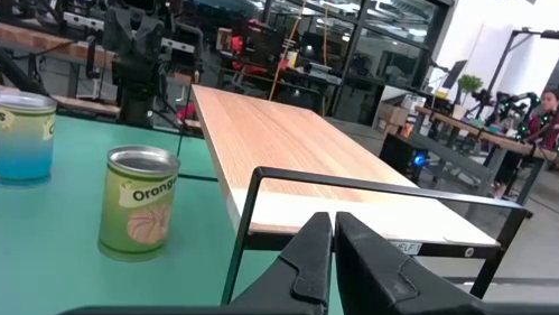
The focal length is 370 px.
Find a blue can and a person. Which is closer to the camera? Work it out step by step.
Blue can: at (18, 136), depth ≈ 39.6 cm
Person: at (539, 113), depth ≈ 330.5 cm
Compare the depths: 39.6 < 330.5
Answer: blue can
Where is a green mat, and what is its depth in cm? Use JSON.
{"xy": [49, 274], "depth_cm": 30.8}
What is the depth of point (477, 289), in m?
0.274
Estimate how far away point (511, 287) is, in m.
2.368
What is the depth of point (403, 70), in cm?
511.3
